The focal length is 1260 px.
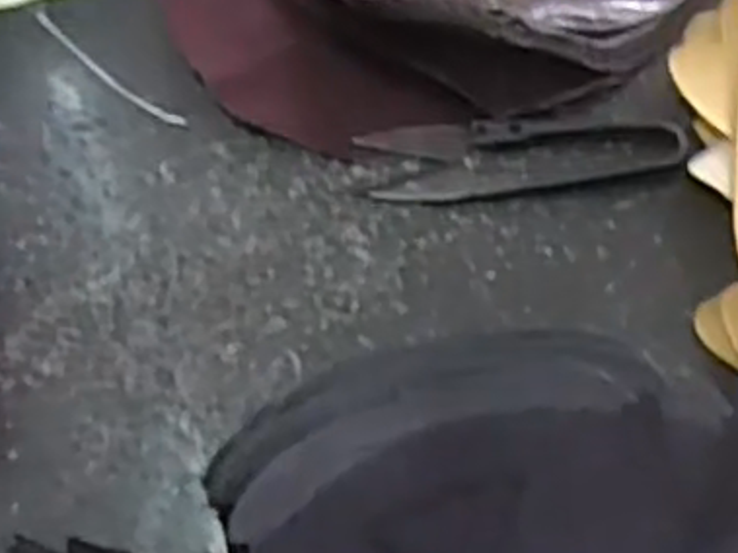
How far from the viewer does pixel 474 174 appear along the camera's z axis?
0.389 m

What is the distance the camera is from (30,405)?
1.219 ft

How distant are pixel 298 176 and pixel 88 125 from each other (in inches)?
2.67

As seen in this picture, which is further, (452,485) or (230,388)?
(230,388)

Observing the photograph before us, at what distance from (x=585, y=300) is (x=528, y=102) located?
6.5 cm

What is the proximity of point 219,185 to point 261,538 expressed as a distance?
14.1cm

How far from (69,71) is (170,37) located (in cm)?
3.3

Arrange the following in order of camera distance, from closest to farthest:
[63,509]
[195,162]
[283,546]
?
[283,546] → [63,509] → [195,162]

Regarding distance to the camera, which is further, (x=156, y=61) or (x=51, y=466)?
(x=156, y=61)

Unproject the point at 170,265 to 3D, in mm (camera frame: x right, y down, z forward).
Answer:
(-58, -4, 384)

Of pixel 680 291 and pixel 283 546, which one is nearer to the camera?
pixel 283 546

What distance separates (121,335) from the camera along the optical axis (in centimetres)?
37.8

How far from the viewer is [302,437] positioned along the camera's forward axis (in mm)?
289

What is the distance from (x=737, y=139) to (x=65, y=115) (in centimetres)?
20.8

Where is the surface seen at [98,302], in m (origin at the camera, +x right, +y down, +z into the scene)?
(-0.078, 0.007, 0.382)

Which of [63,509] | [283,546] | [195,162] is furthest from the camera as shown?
[195,162]

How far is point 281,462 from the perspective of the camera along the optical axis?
0.943 feet

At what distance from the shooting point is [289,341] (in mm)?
374

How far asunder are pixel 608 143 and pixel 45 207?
0.173m

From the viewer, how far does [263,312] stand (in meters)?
0.378

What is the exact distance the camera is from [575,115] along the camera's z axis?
39.2cm

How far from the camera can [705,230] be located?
377 millimetres

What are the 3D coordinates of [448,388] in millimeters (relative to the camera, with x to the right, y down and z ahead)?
(19, 26, 292)
